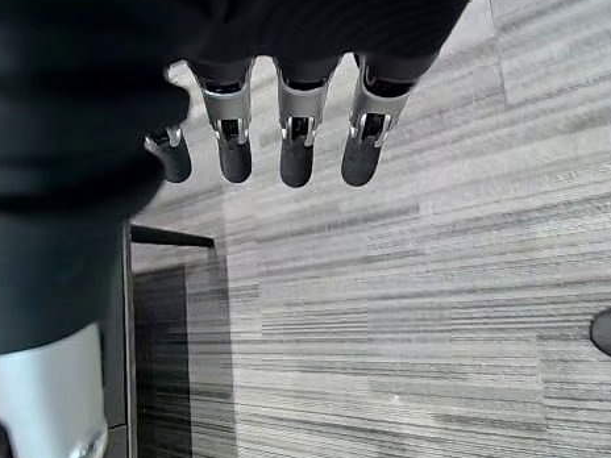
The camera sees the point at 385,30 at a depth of 0.09 meters.
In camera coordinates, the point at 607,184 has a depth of 0.53 meters.
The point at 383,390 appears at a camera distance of 0.64 meters.
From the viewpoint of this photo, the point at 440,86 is 0.66 meters away.
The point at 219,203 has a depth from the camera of 0.89 meters.
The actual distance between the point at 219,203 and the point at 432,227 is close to 0.45 meters.
